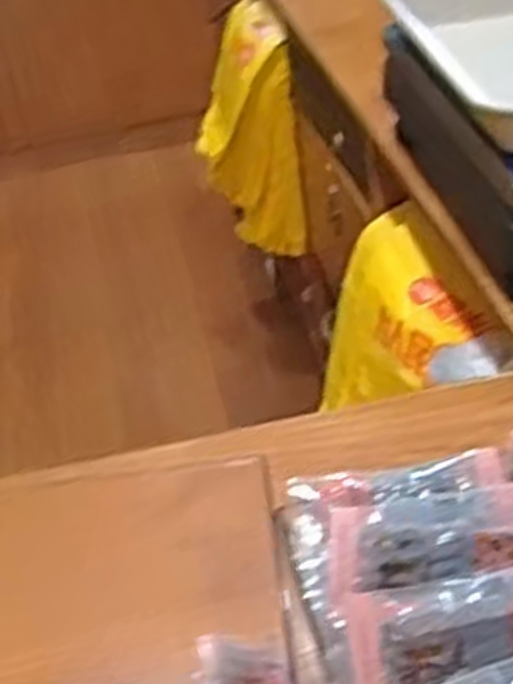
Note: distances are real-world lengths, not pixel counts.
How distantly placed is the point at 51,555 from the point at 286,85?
1.07m

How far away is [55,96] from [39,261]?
489 mm

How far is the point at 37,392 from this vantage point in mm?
2092

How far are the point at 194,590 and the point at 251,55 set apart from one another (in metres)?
1.13

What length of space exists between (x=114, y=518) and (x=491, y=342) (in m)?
0.40

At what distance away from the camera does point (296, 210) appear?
5.591ft

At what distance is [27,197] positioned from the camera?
2.78 metres

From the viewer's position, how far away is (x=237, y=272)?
7.482ft

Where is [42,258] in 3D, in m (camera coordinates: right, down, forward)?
(-0.512, -0.199, 2.569)

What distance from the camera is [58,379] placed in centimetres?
211.4

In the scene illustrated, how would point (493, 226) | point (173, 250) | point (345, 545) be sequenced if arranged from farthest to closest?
point (173, 250) → point (493, 226) → point (345, 545)

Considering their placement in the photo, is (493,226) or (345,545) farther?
(493,226)

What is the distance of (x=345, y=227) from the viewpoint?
4.811 ft

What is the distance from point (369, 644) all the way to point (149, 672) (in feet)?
1.04

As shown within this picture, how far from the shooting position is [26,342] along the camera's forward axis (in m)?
2.23

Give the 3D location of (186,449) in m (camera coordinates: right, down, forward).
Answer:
(-0.049, 0.075, 0.742)

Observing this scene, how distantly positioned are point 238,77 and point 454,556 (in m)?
1.36

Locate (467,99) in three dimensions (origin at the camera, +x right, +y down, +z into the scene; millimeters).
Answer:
(157, -180, 818)

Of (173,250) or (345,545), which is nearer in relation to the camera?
(345,545)

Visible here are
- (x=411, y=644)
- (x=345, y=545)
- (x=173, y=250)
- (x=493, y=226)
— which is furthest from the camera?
(x=173, y=250)

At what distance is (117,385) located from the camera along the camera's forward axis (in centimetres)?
208.5

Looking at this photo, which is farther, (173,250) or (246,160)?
(173,250)

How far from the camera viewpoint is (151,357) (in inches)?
83.91
